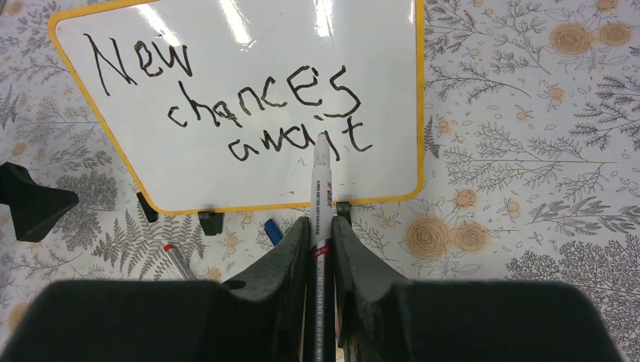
Question: Please report the distance between the lens and the white marker at 320,181. Measure in m. Number only. If something is missing from the image, reply 'absent'.
Answer: 0.154

Question: Give me the depth of the surface at 127,73. Measure in m. Number only.
Answer: 0.280

Question: As seen in the photo, which lies farther from the camera: the surface at 281,342 or the surface at 166,122?
Answer: surface at 166,122

